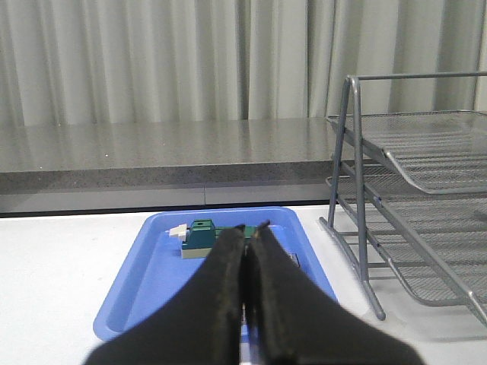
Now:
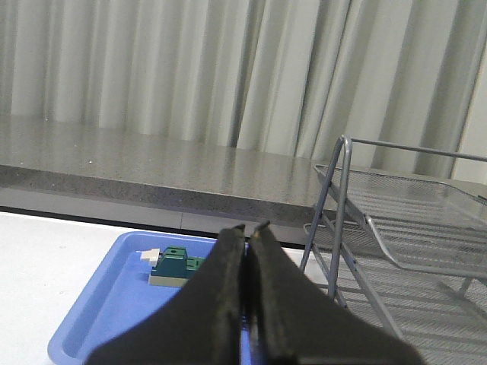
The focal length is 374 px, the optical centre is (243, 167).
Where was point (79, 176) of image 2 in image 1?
[98, 170]
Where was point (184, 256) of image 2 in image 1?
[211, 226]
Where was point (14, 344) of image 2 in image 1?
[61, 331]
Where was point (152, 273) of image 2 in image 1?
[183, 247]
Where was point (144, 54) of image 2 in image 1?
[140, 42]
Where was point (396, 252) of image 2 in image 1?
[421, 181]
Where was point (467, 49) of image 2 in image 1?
out of view
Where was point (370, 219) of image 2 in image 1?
[389, 152]
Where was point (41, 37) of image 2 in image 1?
[37, 45]
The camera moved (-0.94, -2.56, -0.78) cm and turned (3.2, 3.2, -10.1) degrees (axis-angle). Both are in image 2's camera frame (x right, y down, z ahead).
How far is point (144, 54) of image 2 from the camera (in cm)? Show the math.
In image 1: (140, 42)
Lens distortion: small
Without the rotation = (140, 42) rotated by (-3.2, -3.2, 10.1) degrees = (141, 45)
Parallax in y = 45 - 54 = -9 px, too small to triangulate
Depth by eye ≈ 118.2 cm
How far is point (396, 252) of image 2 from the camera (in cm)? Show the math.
In image 1: (421, 181)
Lens distortion: small
Without the rotation = (421, 181) rotated by (-3.2, -3.2, 10.1) degrees = (390, 230)
Parallax in y = 230 - 252 = -22 px
Pixels from centre = 230 - 167 = 63 px
Depth = (focal length * move down - pixels from centre * move ahead) / parallax = (374 * (-2.56) - 63 * (-0.78)) / (-22) = (-957.44 - (-49.14)) / (-22) = -908.3 / (-22) = 41.3 cm
